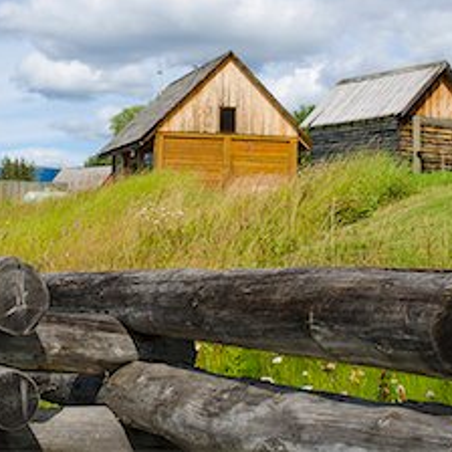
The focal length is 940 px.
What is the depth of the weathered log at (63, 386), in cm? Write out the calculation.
Edges: (30, 375), (105, 378)
True span ≈ 35.1 cm
Span in pixels = √((105 − 30)² + (378 − 375)²) = 75 px
Distance = focal length × true span ÷ span in pixels = 940 × 35.1 ÷ 75 = 439.9 cm
